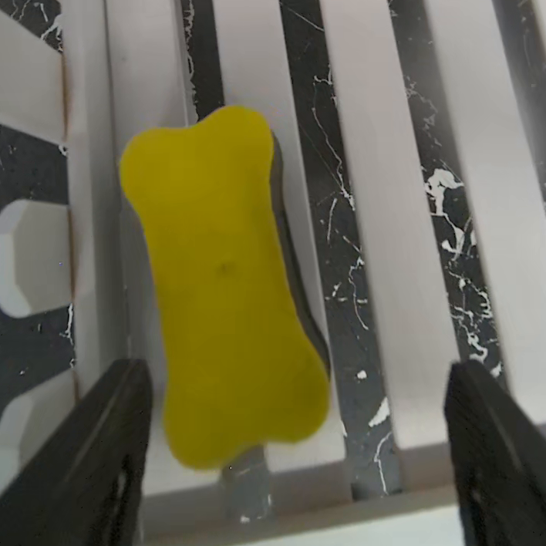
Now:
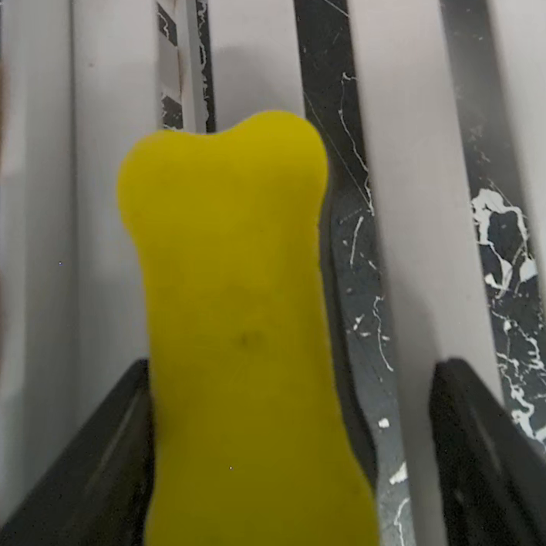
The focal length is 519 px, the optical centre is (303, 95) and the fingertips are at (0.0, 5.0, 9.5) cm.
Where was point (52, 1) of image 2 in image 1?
[94, 10]
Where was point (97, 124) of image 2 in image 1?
[131, 108]
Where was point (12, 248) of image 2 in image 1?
[80, 193]
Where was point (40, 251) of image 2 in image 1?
[98, 200]
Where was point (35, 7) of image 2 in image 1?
[84, 14]
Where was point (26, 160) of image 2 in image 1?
[87, 125]
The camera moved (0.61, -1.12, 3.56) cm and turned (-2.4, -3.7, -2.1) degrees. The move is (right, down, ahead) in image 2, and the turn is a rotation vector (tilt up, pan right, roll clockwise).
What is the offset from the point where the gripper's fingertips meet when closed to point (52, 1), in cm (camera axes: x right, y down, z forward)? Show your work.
Same point in image 1: (94, 10)
Lens distortion: small
With the camera's turn undone = (94, 10) rotated by (2.4, 3.7, 2.1) degrees = (134, -17)
Shift in x = 134 - 52 = 82 px
Pixels from centre = 134 - 303 = -169 px
Depth = (focal length × move right - pixels from centre × move ahead) / shift = (519 × 0.61 - (-169) × 3.56) / 82 = (316.59 - (-601.64)) / 82 = 918.23 / 82 = 11.2 cm
Right of the camera = (x - centre x) × depth / focal length = (52 - 303) × 11.2 / 519 = -5.4 cm
Down from the camera = (y - centre y) × depth / focal length = (1 - 95) × 11.2 / 519 = -2.0 cm
Offset = (right, down, depth) - fingertips = (-5.4, -2.0, 11.2) - (0.0, 5.0, 9.5) = (-5.4, -7.0, 1.7) cm
Between the fingers? no
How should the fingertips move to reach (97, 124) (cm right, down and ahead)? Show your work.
Same point in image 1: (131, 108)
Lens distortion: small
With the camera's turn undone = (131, 108) rotated by (2.4, 3.7, 2.1) degrees = (167, 81)
Shift in x = 167 - 97 = 70 px
Pixels from centre = 167 - 303 = -136 px
Depth = (focal length × move right - pixels from centre × move ahead) / shift = (519 × 0.61 - (-136) × 3.56) / 70 = (316.59 - (-484.16)) / 70 = 800.75 / 70 = 11.4 cm
Right of the camera = (x - centre x) × depth / focal length = (97 - 303) × 11.4 / 519 = -4.5 cm
Down from the camera = (y - centre y) × depth / focal length = (124 - 95) × 11.4 / 519 = 0.6 cm
Offset = (right, down, depth) - fingertips = (-4.5, 0.6, 11.4) - (0.0, 5.0, 9.5) = (-4.5, -4.4, 1.9) cm
Between the fingers? no
